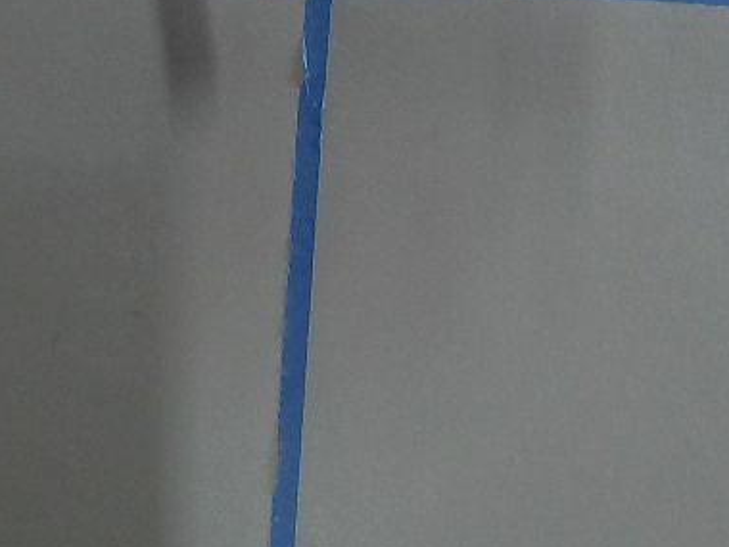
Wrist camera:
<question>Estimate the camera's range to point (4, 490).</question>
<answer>around 0.341 m</answer>
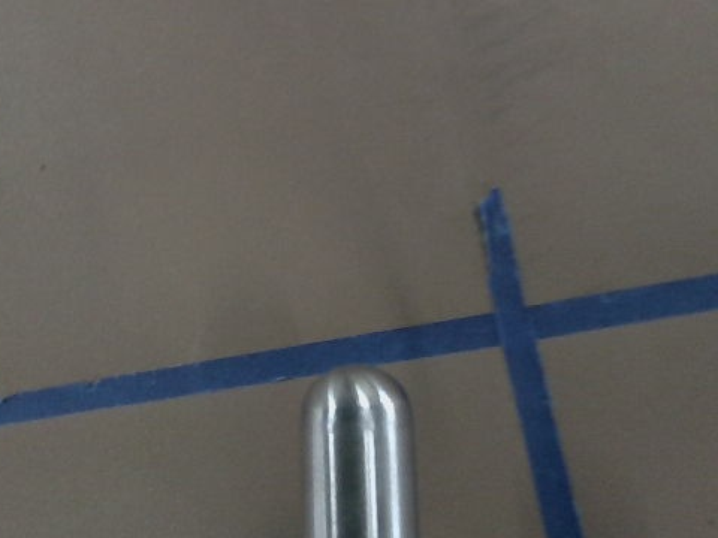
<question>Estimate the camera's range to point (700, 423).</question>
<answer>around 0.187 m</answer>
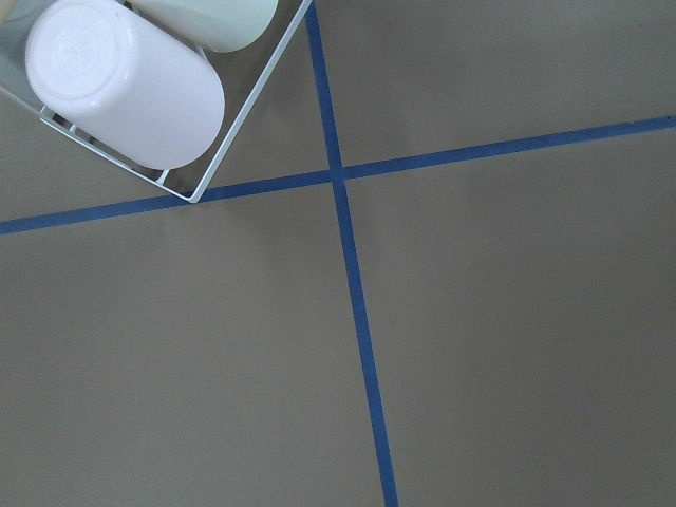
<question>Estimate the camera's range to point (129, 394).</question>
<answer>around 0.368 m</answer>
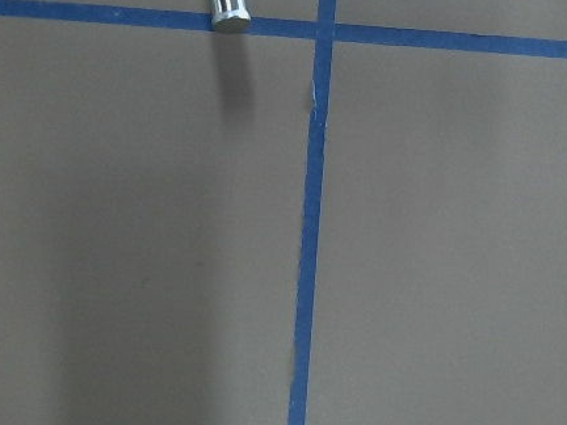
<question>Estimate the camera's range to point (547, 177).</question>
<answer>around 0.345 m</answer>
